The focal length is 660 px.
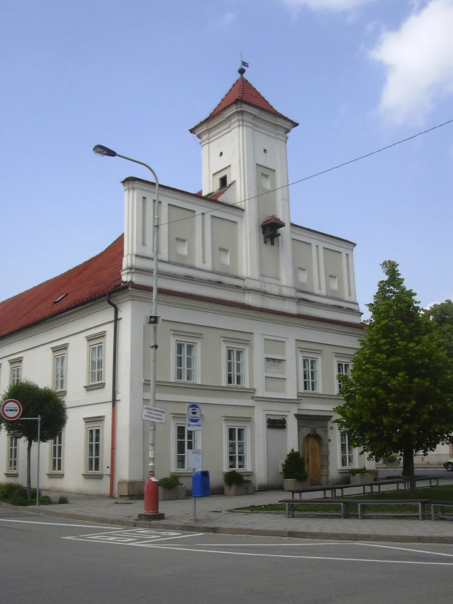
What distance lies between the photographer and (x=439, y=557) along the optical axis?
10198 millimetres

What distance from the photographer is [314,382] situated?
31.4 meters

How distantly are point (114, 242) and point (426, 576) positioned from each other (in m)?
28.5

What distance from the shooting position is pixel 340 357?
108ft

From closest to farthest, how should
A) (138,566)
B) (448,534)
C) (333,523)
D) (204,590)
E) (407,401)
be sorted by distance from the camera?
(204,590) < (138,566) < (448,534) < (333,523) < (407,401)

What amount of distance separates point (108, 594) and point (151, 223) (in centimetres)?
2028

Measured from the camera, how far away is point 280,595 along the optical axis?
736 cm

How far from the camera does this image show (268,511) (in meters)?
18.5

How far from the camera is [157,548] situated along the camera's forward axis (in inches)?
474

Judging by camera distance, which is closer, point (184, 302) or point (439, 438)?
point (439, 438)

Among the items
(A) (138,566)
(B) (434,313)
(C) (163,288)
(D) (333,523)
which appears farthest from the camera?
(B) (434,313)

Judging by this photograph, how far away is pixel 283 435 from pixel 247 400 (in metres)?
2.71

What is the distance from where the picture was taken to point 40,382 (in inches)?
1218

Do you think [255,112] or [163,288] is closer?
[163,288]

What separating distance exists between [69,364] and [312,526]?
16.7 metres

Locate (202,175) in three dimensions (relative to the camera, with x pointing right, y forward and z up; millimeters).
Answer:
(-1196, 33618, 6410)

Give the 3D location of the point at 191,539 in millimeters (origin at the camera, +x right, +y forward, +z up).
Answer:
(-717, 13709, -4910)

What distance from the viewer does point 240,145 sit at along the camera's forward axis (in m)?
31.4

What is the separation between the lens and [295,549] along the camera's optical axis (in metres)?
11.7

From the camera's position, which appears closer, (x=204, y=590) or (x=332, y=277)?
(x=204, y=590)

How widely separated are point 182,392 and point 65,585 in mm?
17877

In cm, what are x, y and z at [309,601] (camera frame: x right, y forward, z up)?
(88, 703, -318)

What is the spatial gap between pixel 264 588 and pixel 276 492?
64.7ft
